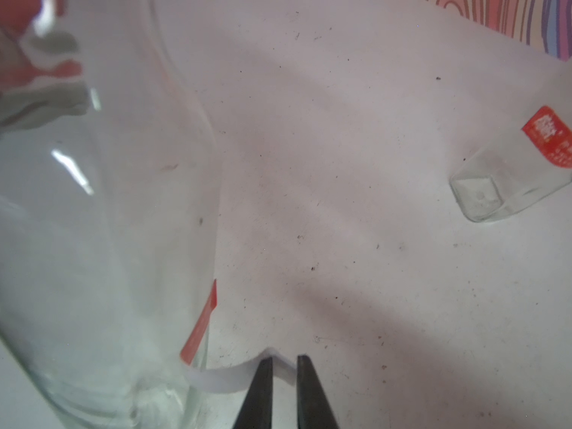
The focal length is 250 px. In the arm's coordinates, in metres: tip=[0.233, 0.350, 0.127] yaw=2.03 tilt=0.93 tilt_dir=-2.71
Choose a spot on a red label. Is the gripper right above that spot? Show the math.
Red label: at (565, 150)
Where the gripper would land: (282, 367)
Offset right in the image ≈ 0.184 m
Offset up in the image ≈ 0.122 m
Image right, in the arm's axes = (cos(yaw), sin(yaw)) = (cos(2.03), sin(2.03)) = (-0.443, 0.896)
Image up, in the arm's axes = (-sin(yaw), cos(yaw)) = (-0.896, -0.443)
Move = offset right · image right + offset up · image up = 0.184 · (-0.443, 0.896) + 0.122 · (-0.896, -0.443) = (-0.191, 0.111) m
New position = tip + move = (0.233, 0.350) + (-0.191, 0.111) = (0.042, 0.461) m
Distance to move = √((-0.191)² + 0.111²) = 0.221 m
Lined up (within 0.02 m)? 0.221 ≥ 0.02, so no
